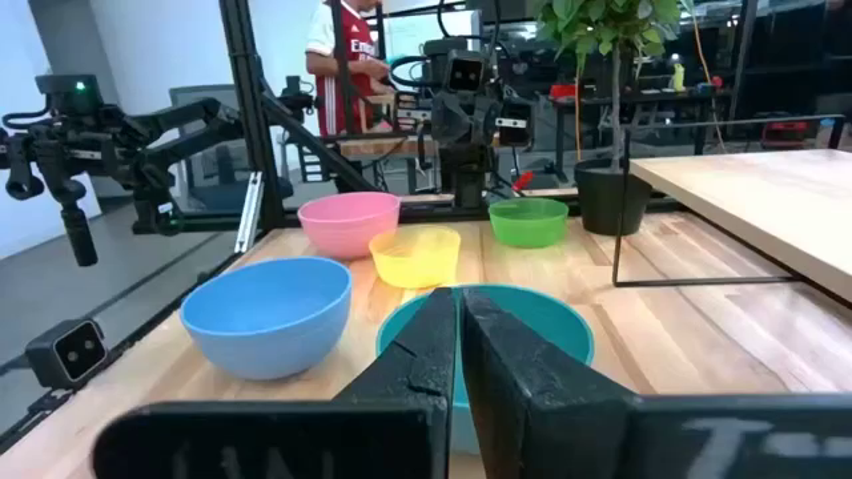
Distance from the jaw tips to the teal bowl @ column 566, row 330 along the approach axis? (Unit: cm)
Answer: About 17.6 cm
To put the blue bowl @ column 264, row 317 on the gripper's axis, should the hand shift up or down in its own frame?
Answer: Down
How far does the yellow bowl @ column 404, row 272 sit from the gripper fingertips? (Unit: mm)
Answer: About 422 mm
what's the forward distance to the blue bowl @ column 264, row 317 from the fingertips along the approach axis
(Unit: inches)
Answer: About 11.7 in
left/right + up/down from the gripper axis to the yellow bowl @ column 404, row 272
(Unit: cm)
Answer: Left: 3.6 cm; down: 16.3 cm
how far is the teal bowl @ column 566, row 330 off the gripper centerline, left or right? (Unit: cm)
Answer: Right: 9.2 cm
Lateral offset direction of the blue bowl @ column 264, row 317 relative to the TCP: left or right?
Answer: Left
